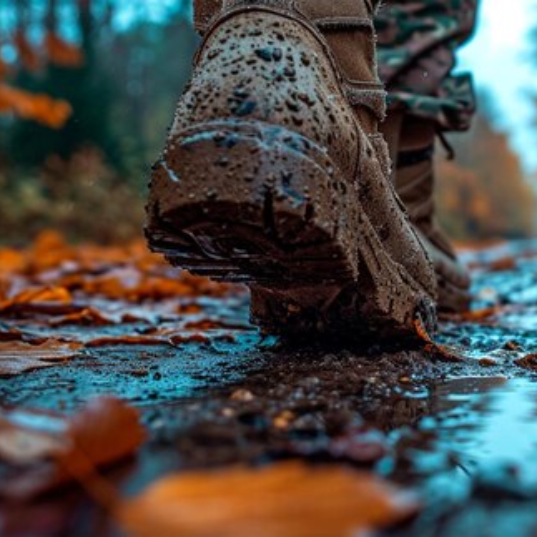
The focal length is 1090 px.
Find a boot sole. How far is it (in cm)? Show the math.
Location: (280, 233)
Edges: (163, 153), (429, 330)
Apparent size = √((429 − 163)² + (330 − 153)²) = 320 px
Real size ≈ 17.5 cm
Depth = focal length × real size / apparent size = 1090 × 17.5 / 320 = 59.6 cm
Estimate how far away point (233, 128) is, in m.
0.585
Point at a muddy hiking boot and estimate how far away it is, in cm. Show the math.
Location: (424, 203)
Edges: (399, 113), (458, 311)
Apparent size = √((458 − 399)² + (311 − 113)²) = 207 px
Real size ≈ 18.8 cm
Depth = focal length × real size / apparent size = 1090 × 18.8 / 207 = 99.0 cm
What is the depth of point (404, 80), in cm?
96.9
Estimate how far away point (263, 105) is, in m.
0.599
